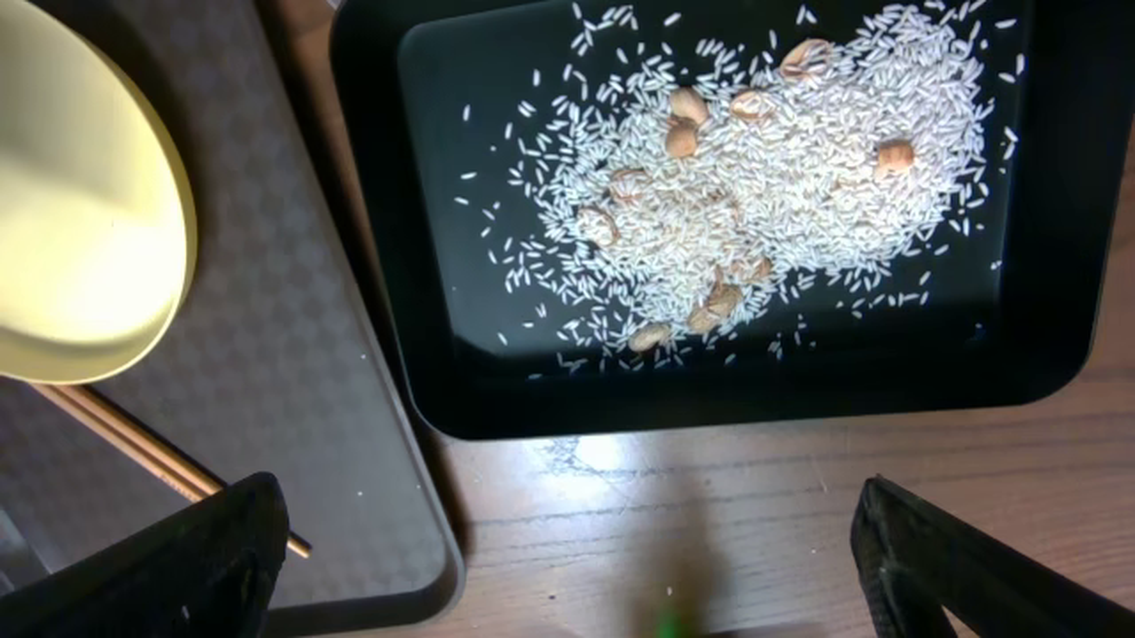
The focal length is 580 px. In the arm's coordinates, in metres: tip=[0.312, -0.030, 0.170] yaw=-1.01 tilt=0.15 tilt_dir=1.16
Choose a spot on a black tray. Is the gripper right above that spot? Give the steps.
Black tray: at (986, 348)
Where the gripper would land: (596, 274)
Gap right in the image ≈ 0.175 m
Gap up in the image ≈ -0.028 m
Image right, in the arm's axes = (cos(yaw), sin(yaw)) = (cos(-1.01), sin(-1.01)) = (0.532, -0.847)
Image up, in the arm's axes = (-sin(yaw), cos(yaw)) = (0.847, 0.532)
Move = gap right × image right + gap up × image up = 0.175 × (0.532, -0.847) + (-0.028) × (0.847, 0.532) = (0.069, -0.163) m
Goal = tip + move = (0.312, -0.030) + (0.069, -0.163) = (0.381, -0.193) m
Distance to move = √(0.069² + (-0.163)²) = 0.177 m
Lined up (within 0.02 m)? 0.177 ≥ 0.02, so no
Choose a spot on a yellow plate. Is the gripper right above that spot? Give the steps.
Yellow plate: at (96, 201)
Where the gripper would land: (596, 274)
Gap right in the image ≈ -0.246 m
Gap up in the image ≈ 0.032 m
Image right, in the arm's axes = (cos(yaw), sin(yaw)) = (cos(-1.01), sin(-1.01)) = (0.532, -0.847)
Image up, in the arm's axes = (-sin(yaw), cos(yaw)) = (0.847, 0.532)
Move = gap right × image right + gap up × image up = -0.246 × (0.532, -0.847) + 0.032 × (0.847, 0.532) = (-0.104, 0.225) m
Goal = tip + move = (0.312, -0.030) + (-0.104, 0.225) = (0.208, 0.195) m
Distance to move = √((-0.104)² + 0.225²) = 0.248 m
Lined up (within 0.02 m)? 0.248 ≥ 0.02, so no
